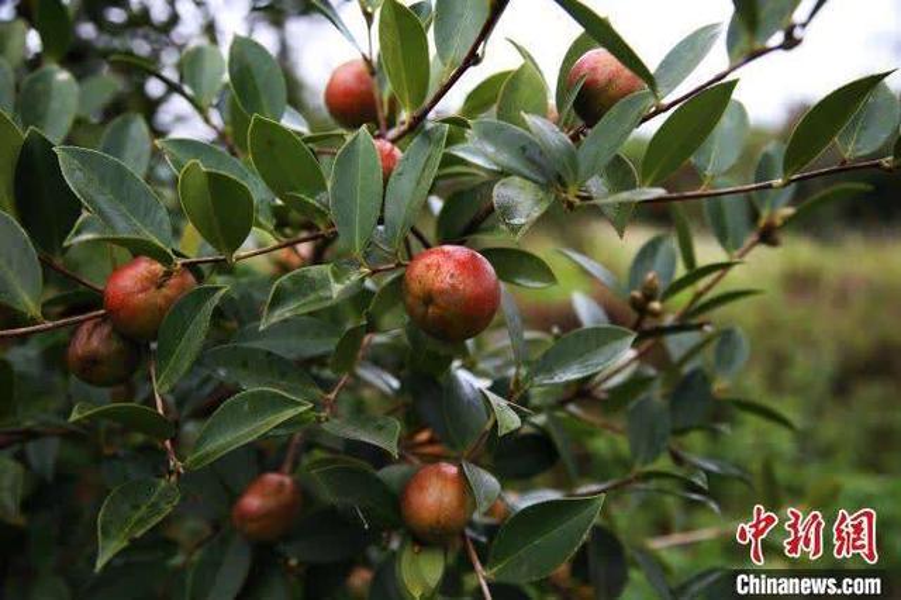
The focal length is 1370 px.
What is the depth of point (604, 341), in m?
0.563
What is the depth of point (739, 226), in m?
0.715
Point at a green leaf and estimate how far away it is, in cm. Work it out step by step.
Position in the image: (242, 423)
Edges: (185, 461), (293, 397)
Size in the image = sqrt((293 - 185)^2 + (461 - 397)^2) = 126 px
Real size: about 4.5 cm
Depth = focal length * real size / size in the image = 1370 * 4.5 / 126 = 48.9 cm
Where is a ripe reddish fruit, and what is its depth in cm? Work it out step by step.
Position in the image: (451, 292)
Edges: (410, 262), (490, 321)
Size in the image = sqrt((490 - 410)^2 + (321 - 262)^2) = 99 px
Real size: about 3.6 cm
Depth = focal length * real size / size in the image = 1370 * 3.6 / 99 = 49.8 cm
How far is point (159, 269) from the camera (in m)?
0.516
